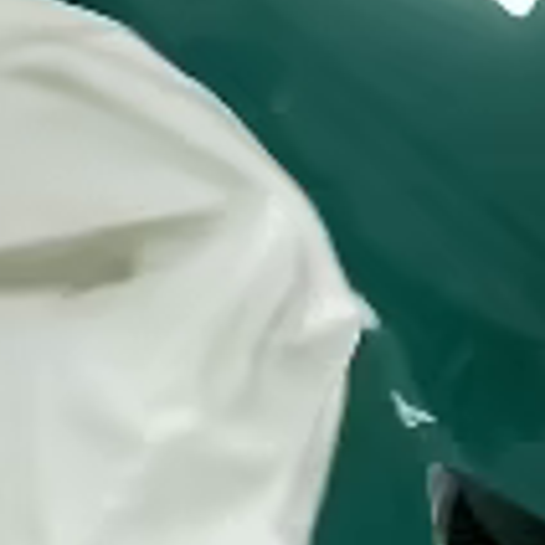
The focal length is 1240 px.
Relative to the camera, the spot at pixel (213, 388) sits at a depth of 42.1 cm.
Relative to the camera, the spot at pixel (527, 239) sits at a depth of 47.5 cm.
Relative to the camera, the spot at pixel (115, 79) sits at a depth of 41.5 cm.
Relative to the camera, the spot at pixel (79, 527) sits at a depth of 40.1 cm.
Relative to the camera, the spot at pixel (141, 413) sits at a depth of 41.0 cm.
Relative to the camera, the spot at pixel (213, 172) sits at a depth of 42.7 cm.
